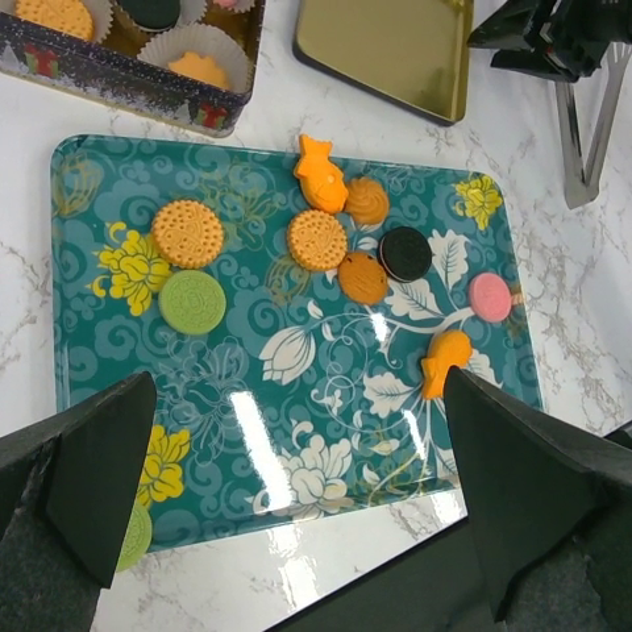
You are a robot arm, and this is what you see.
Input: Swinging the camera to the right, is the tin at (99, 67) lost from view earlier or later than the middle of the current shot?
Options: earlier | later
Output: earlier
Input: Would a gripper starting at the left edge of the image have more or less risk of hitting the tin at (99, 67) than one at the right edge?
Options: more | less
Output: more
